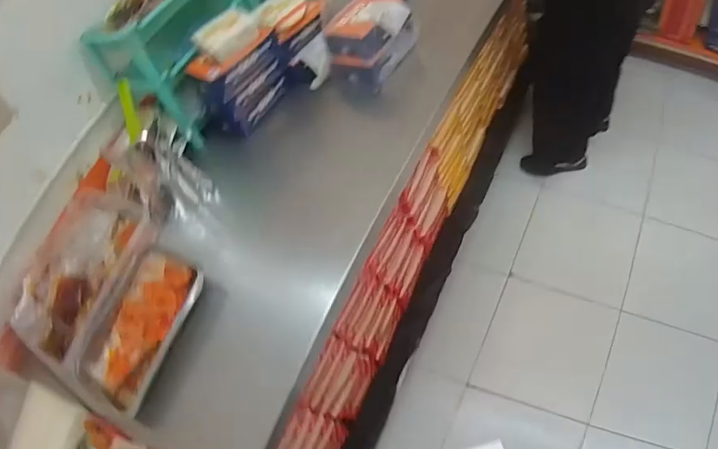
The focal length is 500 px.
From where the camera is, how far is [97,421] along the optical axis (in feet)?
2.459

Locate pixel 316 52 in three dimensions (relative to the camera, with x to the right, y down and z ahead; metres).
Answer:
(-0.104, -0.377, 1.053)

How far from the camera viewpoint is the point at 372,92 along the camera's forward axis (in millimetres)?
1081

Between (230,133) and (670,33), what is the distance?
6.097 feet

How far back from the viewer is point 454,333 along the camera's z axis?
1515 millimetres

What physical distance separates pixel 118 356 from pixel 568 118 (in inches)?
64.61

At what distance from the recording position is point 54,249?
0.959m

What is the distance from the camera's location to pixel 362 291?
1.159 meters

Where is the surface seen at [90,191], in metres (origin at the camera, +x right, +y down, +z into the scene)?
(-0.627, -0.090, 1.031)

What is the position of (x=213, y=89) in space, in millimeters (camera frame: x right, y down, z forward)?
(-326, -295, 1033)

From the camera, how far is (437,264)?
58.18 inches

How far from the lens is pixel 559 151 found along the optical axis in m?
1.724

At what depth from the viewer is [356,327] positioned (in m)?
1.185

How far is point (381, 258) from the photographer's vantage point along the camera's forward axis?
3.960 feet
